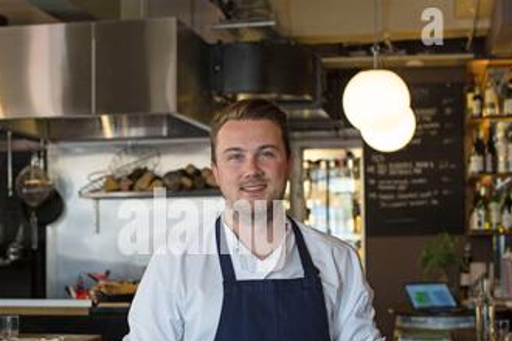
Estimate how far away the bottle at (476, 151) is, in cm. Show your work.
Edge pixels: (478, 132), (475, 174)
True span ≈ 31.0 cm
Apparent span = √((478 − 475)² + (174 − 132)²) = 42 px
Focal length ≈ 1050 px
Depth = focal length × true span ÷ apparent span = 1050 × 31.0 ÷ 42 = 775.0 cm
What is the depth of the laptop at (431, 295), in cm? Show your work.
Edge pixels: (407, 296), (454, 296)
True span ≈ 27.6 cm
Apparent span = 454 − 407 = 47 px
Depth = focal length × true span ÷ apparent span = 1050 × 27.6 ÷ 47 = 616.6 cm
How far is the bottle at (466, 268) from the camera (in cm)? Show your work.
Edge pixels: (467, 240), (464, 297)
True span ≈ 40.6 cm
Apparent span = √((467 − 464)² + (297 − 240)²) = 57 px
Depth = focal length × true span ÷ apparent span = 1050 × 40.6 ÷ 57 = 747.9 cm
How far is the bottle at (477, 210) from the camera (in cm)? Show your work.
Edge pixels: (477, 189), (477, 230)
True span ≈ 31.1 cm
Apparent span = 230 − 189 = 41 px
Depth = focal length × true span ÷ apparent span = 1050 × 31.1 ÷ 41 = 796.5 cm
